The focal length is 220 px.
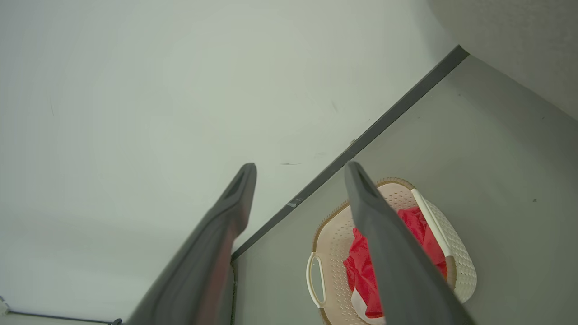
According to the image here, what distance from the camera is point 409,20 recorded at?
46.2 cm

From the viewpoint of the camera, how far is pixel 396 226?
0.226 feet

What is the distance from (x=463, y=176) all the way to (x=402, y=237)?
50.2cm

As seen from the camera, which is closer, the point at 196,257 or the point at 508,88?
the point at 196,257

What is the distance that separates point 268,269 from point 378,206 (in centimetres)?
102.1

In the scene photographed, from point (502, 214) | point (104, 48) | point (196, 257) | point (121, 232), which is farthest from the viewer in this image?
point (121, 232)

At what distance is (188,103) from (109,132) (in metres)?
0.27

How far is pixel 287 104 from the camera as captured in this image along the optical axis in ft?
1.97

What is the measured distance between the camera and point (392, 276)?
0.06 m

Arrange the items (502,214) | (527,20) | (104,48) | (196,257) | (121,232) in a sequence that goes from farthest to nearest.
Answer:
(121,232) → (104,48) → (502,214) → (527,20) → (196,257)

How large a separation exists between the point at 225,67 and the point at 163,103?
0.662ft

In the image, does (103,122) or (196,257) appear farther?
(103,122)

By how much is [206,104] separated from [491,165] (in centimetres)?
64.9

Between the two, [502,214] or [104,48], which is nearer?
[502,214]

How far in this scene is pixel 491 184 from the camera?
1.322ft

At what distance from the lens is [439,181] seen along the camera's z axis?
0.49m

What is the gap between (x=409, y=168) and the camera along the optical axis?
0.56 m

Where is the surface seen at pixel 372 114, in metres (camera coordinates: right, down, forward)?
(0.239, -0.133, 0.647)

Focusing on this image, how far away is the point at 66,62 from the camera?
468 millimetres

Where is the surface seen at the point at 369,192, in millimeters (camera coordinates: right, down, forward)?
(30, 12, 85)

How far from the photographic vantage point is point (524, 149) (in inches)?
14.77

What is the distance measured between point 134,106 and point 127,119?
6.1 cm

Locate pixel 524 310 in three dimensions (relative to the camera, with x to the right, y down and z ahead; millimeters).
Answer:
(351, 226, 309)
